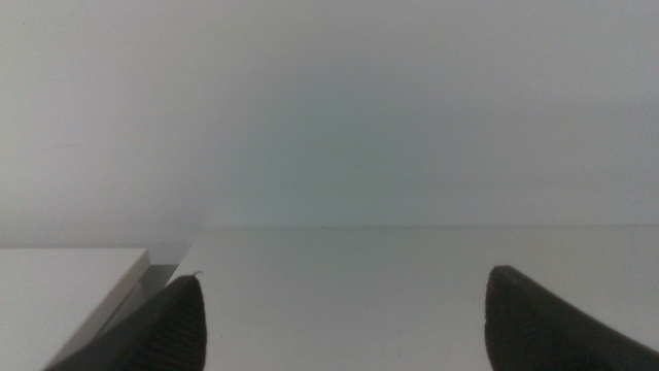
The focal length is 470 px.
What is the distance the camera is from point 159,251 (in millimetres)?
696

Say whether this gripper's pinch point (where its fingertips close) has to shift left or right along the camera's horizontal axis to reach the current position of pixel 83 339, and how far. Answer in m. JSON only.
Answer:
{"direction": "left", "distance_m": 0.247}

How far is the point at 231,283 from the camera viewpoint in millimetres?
540

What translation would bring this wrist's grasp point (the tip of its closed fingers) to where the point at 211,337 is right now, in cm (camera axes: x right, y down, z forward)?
(-11.7, 11.4, 32.9)

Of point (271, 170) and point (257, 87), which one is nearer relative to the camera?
point (257, 87)

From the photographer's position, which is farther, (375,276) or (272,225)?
(272,225)

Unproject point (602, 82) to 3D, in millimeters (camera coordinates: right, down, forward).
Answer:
(340, -128, 582)

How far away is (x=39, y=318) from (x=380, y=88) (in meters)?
0.46

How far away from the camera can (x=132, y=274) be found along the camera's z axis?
1.894 feet

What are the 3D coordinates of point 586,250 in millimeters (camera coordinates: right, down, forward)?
(322, 82, 587)

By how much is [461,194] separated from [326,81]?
0.24 m

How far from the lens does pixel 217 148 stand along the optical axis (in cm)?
63.4

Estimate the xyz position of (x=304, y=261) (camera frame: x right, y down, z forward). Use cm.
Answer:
(-3.1, 9.5, 58.3)

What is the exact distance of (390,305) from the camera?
490 mm

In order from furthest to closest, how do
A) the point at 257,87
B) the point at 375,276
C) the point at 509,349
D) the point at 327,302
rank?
the point at 257,87 > the point at 375,276 > the point at 327,302 > the point at 509,349

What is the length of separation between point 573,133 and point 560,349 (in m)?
0.60

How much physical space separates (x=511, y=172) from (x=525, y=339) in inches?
22.48

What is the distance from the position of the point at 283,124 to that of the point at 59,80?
29.5 centimetres

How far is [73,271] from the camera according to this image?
572 millimetres

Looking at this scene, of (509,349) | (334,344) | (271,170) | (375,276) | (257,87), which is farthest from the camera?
(271,170)

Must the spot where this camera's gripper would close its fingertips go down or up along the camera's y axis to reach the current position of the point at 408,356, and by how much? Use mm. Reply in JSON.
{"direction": "down", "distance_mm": 120}

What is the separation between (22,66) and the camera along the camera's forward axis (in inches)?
23.72

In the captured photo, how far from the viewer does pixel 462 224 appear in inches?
25.94

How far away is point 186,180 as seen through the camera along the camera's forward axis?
2.141ft

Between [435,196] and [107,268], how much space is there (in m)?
0.43

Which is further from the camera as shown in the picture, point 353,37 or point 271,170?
point 271,170

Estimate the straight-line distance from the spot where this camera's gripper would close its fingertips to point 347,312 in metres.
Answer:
0.37
